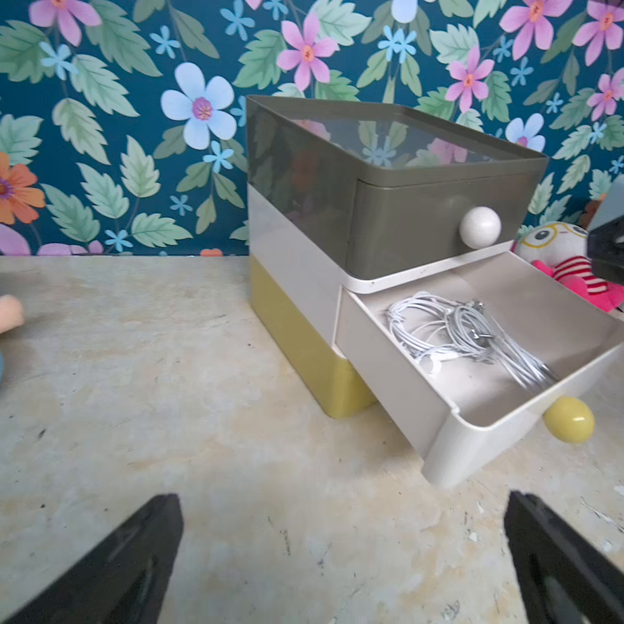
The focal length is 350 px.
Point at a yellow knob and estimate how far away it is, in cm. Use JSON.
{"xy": [569, 420], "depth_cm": 22.0}
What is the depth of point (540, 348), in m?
0.31
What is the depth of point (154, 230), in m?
0.51
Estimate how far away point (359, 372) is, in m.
0.27
